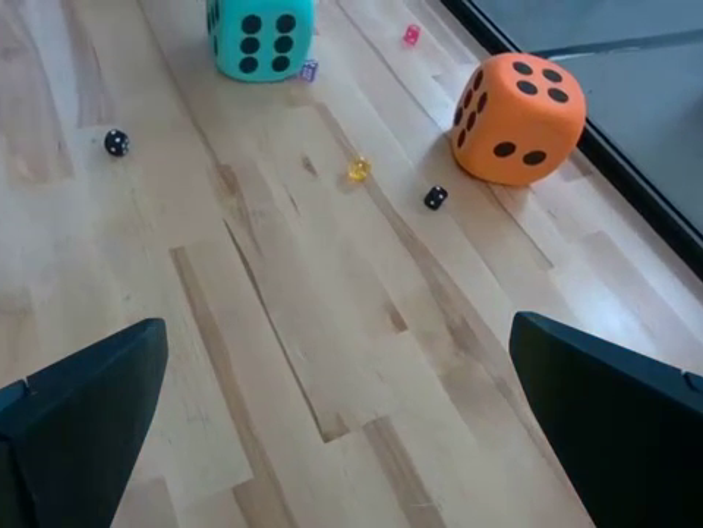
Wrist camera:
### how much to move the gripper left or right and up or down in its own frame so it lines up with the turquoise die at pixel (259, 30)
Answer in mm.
left by 48mm, up by 95mm

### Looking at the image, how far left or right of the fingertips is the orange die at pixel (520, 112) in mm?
right by 151mm

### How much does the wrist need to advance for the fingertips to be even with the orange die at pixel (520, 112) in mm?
278mm

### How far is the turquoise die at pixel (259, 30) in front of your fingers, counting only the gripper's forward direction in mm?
333mm

